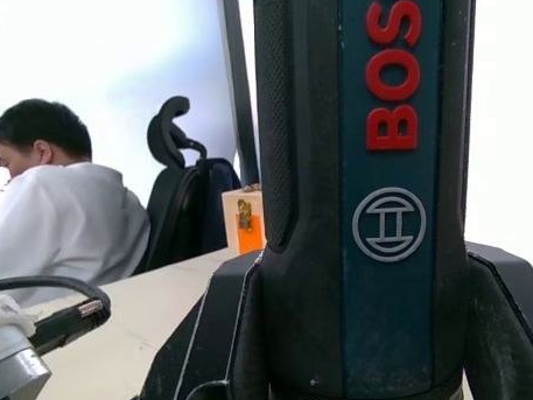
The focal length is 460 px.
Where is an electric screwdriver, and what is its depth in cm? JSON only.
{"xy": [363, 50], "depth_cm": 6.2}
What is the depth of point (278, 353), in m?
0.079
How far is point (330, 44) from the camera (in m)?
0.062
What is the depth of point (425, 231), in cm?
6.9
